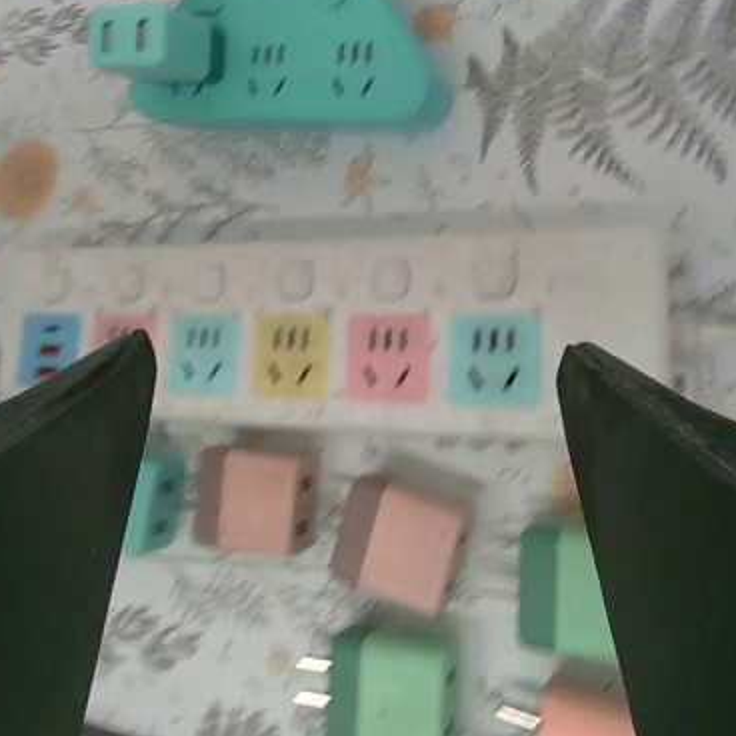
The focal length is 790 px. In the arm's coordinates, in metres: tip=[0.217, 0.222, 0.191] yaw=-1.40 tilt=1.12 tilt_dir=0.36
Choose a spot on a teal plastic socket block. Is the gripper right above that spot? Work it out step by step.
Teal plastic socket block: at (305, 31)
Where the gripper would land: (517, 392)
Offset right in the image ≈ -0.084 m
Offset up in the image ≈ 0.156 m
Image right, in the arm's axes = (cos(yaw), sin(yaw)) = (cos(-1.40), sin(-1.40)) = (0.170, -0.985)
Image up, in the arm's axes = (-sin(yaw), cos(yaw)) = (0.985, 0.170)
Move = offset right * image right + offset up * image up = -0.084 * (0.170, -0.985) + 0.156 * (0.985, 0.170) = (0.139, 0.109) m
New position = tip + move = (0.217, 0.222) + (0.139, 0.109) = (0.356, 0.331) m
Distance to move = sqrt(0.139^2 + 0.109^2) = 0.177 m
Lined up (within 0.02 m)? 0.177 >= 0.02, so no
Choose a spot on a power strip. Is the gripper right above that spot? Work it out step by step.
Power strip: at (421, 335)
Where the gripper would land: (517, 392)
Offset right in the image ≈ -0.036 m
Offset up in the image ≈ 0.022 m
Image right, in the arm's axes = (cos(yaw), sin(yaw)) = (cos(-1.40), sin(-1.40)) = (0.170, -0.985)
Image up, in the arm's axes = (-sin(yaw), cos(yaw)) = (0.985, 0.170)
Move = offset right * image right + offset up * image up = -0.036 * (0.170, -0.985) + 0.022 * (0.985, 0.170) = (0.016, 0.039) m
New position = tip + move = (0.217, 0.222) + (0.016, 0.039) = (0.233, 0.261) m
Distance to move = sqrt(0.016^2 + 0.039^2) = 0.042 m
Lined up (within 0.02 m)? 0.042 >= 0.02, so no
